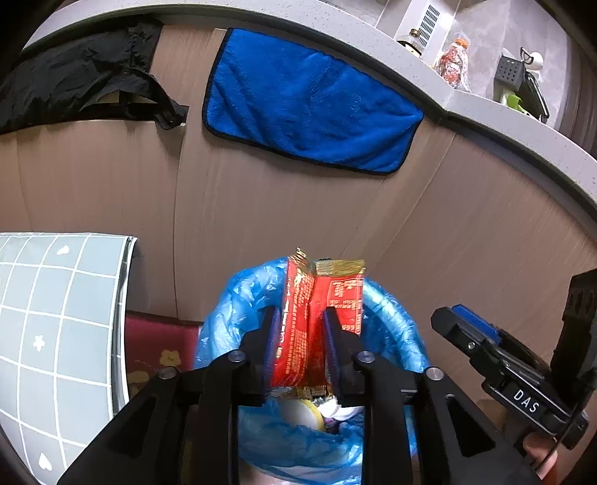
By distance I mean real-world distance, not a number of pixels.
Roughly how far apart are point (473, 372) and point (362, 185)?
375 millimetres

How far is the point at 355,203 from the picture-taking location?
1.409 ft

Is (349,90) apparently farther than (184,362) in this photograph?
No

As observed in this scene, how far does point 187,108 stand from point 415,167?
0.414 meters

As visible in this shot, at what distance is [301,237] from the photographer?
45.9 cm

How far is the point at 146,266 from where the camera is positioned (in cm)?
42.0

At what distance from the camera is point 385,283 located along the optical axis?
0.451 meters

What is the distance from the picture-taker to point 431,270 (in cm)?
34.7

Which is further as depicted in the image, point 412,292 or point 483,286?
point 412,292

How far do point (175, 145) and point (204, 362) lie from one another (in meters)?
0.302

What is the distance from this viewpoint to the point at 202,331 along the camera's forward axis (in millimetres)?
178

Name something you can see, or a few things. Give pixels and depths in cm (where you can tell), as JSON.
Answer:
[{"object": "dark red floor mat", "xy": [157, 347], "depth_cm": 53.9}, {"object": "grey checked mat", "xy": [56, 317]}]

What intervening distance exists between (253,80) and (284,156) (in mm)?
135

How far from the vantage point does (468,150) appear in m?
0.277

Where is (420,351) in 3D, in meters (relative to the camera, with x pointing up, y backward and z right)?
(-0.116, -0.223, 0.141)

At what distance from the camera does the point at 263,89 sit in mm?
250

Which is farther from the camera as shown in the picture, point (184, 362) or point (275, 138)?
point (184, 362)

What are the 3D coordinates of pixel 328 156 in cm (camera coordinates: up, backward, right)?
(15.3, -34.4, 4.7)
